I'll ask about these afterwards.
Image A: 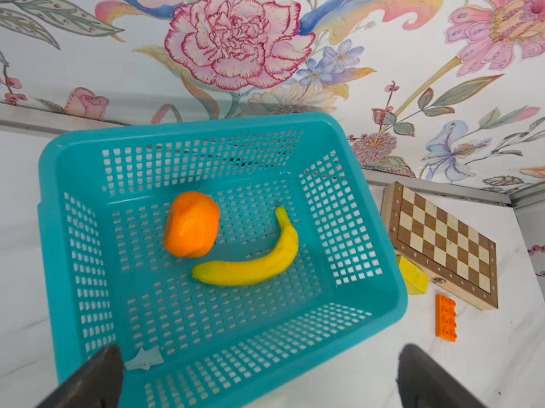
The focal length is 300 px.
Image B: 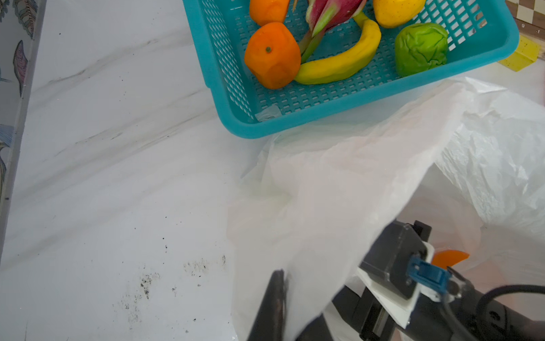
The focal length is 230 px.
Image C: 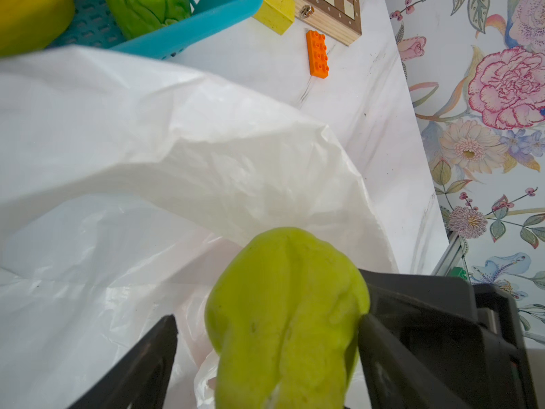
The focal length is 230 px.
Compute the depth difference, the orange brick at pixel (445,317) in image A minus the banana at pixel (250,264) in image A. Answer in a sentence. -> It's 0.131 meters deeper.
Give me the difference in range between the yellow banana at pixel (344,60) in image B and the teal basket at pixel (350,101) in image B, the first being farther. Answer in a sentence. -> I'd say 0.080 meters.
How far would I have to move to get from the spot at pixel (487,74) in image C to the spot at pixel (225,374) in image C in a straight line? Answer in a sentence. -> The distance is about 0.713 meters.
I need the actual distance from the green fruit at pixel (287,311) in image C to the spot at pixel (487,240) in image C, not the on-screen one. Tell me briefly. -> Straight line: 0.783 meters.
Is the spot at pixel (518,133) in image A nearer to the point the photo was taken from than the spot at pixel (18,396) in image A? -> no
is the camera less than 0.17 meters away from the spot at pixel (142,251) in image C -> no
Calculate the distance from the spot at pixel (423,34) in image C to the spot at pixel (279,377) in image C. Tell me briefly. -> Looks like 0.738 meters.
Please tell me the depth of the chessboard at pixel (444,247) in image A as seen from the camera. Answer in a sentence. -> I'd say 0.534 meters.
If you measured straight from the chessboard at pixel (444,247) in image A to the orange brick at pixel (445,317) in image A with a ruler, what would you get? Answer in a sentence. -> It comes to 0.107 meters.
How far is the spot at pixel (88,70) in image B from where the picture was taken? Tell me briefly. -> About 0.344 meters.
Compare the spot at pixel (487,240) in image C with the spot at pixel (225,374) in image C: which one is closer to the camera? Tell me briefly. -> The spot at pixel (225,374) in image C, it seems.
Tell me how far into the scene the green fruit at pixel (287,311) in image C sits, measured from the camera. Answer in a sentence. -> The camera is 0.082 meters from the green fruit at pixel (287,311) in image C.
